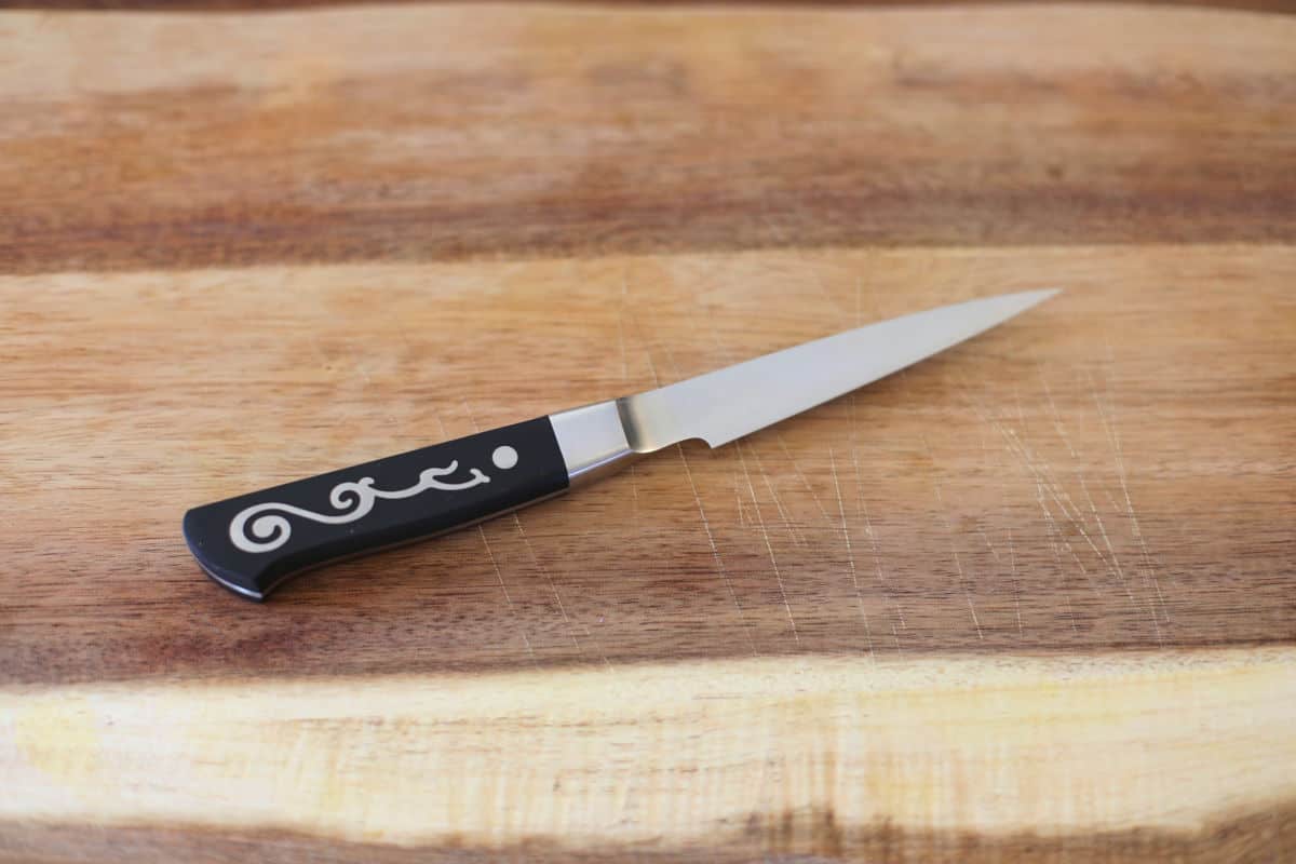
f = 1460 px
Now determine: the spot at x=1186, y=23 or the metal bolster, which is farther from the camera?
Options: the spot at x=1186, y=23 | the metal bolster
the spot at x=1186, y=23
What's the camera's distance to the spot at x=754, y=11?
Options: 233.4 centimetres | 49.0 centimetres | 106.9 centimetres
49.0 centimetres
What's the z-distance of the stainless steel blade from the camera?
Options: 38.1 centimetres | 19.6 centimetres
38.1 centimetres
